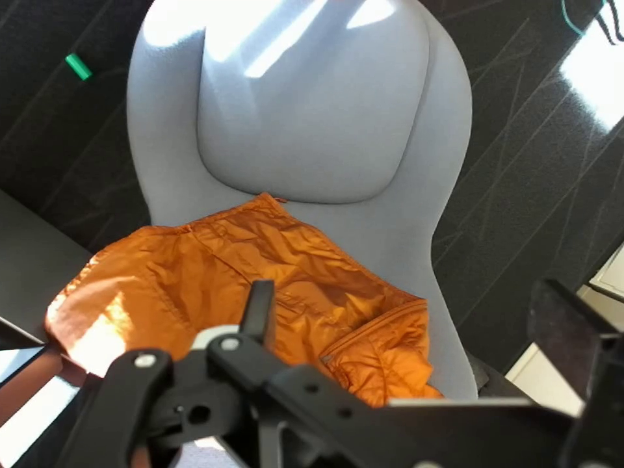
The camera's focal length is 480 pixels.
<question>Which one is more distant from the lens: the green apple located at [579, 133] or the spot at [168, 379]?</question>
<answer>No green apple visible</answer>
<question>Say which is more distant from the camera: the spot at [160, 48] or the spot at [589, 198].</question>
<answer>The spot at [589, 198]</answer>
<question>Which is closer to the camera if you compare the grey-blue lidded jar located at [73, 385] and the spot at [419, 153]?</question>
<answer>Not in view</answer>
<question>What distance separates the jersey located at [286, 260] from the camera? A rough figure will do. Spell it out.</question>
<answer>Ninety centimetres</answer>
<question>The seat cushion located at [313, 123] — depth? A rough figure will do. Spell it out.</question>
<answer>Ninety centimetres</answer>
